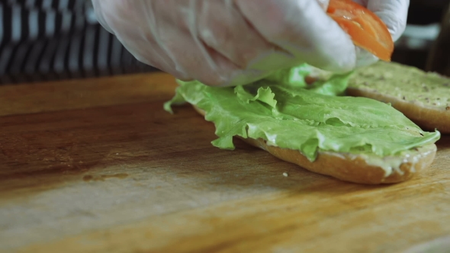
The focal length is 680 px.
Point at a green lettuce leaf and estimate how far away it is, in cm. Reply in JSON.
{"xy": [304, 116], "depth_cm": 44.3}
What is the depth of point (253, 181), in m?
0.391
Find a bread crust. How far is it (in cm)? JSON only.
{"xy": [351, 163], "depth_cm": 38.4}
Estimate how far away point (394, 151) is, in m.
0.383
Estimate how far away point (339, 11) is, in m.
0.423
